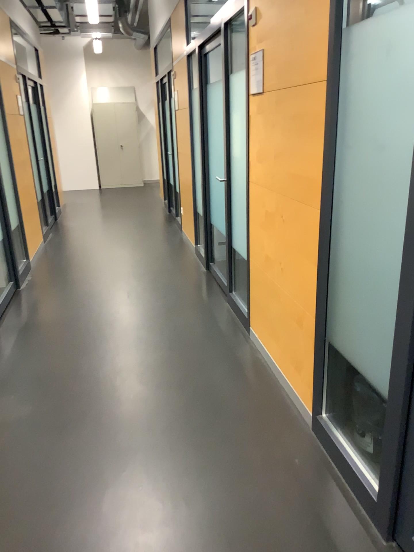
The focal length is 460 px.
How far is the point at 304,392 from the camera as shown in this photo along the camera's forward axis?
7.38ft

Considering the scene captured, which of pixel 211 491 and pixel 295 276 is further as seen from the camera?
pixel 295 276

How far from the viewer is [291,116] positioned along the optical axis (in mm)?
2125

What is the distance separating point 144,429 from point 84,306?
178 centimetres

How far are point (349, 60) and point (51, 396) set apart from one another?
2218 millimetres

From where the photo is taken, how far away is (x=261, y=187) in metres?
2.51

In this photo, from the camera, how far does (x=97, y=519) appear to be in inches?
69.0

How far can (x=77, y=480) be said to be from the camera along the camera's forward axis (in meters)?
1.94

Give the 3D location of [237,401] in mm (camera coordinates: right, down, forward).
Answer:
(169, 712, 2482)

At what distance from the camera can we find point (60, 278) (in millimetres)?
4539

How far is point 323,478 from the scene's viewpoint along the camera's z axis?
1.91 metres

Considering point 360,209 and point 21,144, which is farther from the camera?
point 21,144

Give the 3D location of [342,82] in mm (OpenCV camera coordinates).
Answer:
(513, -705, 1714)

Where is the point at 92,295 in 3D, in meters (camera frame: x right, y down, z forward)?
(-1.01, 0.23, 4.07)

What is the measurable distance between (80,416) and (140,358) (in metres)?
0.65

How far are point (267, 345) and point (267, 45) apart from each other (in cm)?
167

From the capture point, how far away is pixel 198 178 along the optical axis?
4.84 meters

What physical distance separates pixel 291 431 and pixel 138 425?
76cm

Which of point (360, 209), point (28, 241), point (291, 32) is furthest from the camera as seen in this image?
point (28, 241)

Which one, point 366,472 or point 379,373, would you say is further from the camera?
point 366,472

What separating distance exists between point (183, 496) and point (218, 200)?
275 cm

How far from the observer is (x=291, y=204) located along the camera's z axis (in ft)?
7.28

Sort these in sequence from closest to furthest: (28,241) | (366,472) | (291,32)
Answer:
(366,472)
(291,32)
(28,241)
